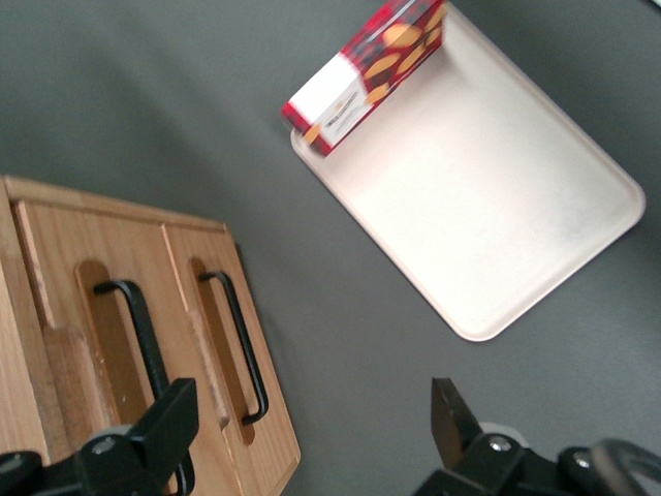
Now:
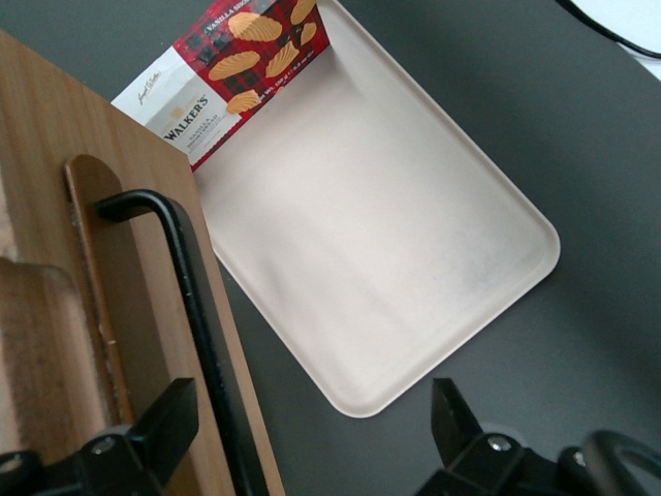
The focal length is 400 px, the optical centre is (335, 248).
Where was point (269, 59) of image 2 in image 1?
[403, 59]
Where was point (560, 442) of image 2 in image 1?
[642, 357]
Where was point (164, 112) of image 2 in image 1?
[332, 105]
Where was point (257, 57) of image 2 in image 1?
[396, 58]
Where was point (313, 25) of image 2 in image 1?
[438, 30]
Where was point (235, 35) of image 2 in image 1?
[389, 43]
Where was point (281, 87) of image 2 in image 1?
[404, 80]
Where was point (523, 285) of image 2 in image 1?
[610, 234]
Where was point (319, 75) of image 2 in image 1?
[435, 69]
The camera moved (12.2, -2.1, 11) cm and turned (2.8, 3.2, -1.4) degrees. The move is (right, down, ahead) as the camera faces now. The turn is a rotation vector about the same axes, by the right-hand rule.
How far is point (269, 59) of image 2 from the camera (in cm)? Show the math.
Match in image 1: (403, 59)
Lens distortion: small
With the camera's turn undone = (403, 59) rotated by (-2.8, -3.2, 1.4) degrees = (383, 85)
Disparity in x = 383 - 269 = 114 px
Pixels from centre = 383 - 335 = 48 px
Depth = (focal length · move right - pixels from centre · move ahead) / disparity = (400 · 12.2 - 48 · 11) / 114 = (4880 - 528) / 114 = 4352 / 114 = 38.2 cm
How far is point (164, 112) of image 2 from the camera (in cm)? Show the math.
Match in image 1: (332, 105)
Lens distortion: small
With the camera's turn undone = (332, 105) rotated by (-2.8, -3.2, 1.4) degrees = (313, 126)
Disparity in x = 313 - 164 = 149 px
Pixels from centre = 313 - 335 = -22 px
Depth = (focal length · move right - pixels from centre · move ahead) / disparity = (400 · 12.2 - (-22) · 11) / 149 = (4880 - (-242)) / 149 = 5122 / 149 = 34.4 cm
